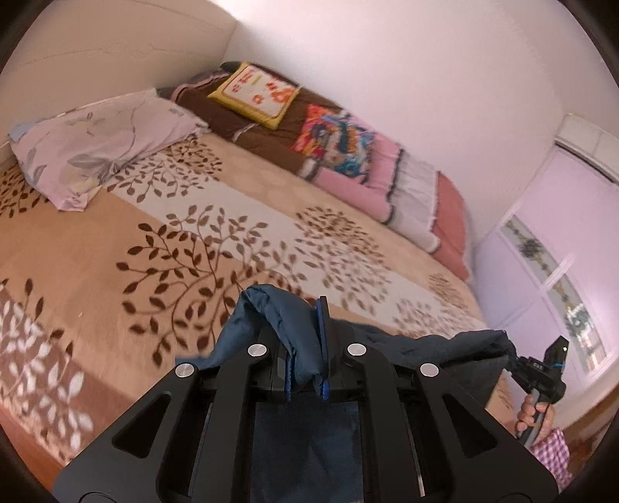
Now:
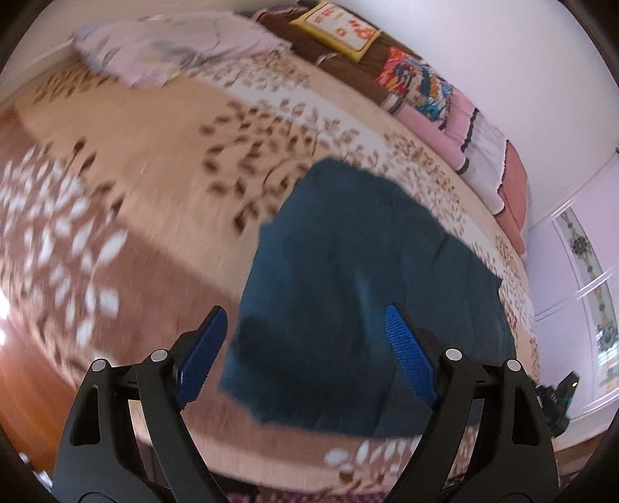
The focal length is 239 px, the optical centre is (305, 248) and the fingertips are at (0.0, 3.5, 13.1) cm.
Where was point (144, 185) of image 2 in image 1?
[84, 330]
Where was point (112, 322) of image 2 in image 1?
[91, 434]
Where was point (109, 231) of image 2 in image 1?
[71, 371]
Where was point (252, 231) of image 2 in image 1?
[167, 362]
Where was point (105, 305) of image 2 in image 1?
[83, 423]
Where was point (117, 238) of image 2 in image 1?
[77, 376]
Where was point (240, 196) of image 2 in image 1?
[155, 333]
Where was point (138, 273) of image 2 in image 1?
[98, 401]
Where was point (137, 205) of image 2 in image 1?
[84, 349]
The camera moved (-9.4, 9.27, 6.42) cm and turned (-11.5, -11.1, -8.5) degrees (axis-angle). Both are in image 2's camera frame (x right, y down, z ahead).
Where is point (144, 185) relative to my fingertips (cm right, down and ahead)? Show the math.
In image 1: (84, 330)
Lens distortion: too large to triangulate
Estimated depth ≈ 21.4 cm
Right of the camera ≈ -18.0 cm
Down from the camera ≈ -7.1 cm
From the fingertips = (right, down, depth) − fingertips = (-18.0, -7.1, 21.4) − (0.0, 3.5, 13.1) = (-18.0, -10.6, 8.3) cm
Would closing now pinch that exact spot? no
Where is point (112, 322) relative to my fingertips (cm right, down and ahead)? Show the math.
In image 1: (91, 434)
Lens distortion: too large to triangulate
Estimated depth ≈ 14.8 cm
Right of the camera ≈ -16.8 cm
Down from the camera ≈ 6.4 cm
From the fingertips = (right, down, depth) − fingertips = (-16.8, 6.4, 14.8) − (0.0, 3.5, 13.1) = (-16.8, 2.9, 1.7) cm
Would closing now pinch that exact spot? no
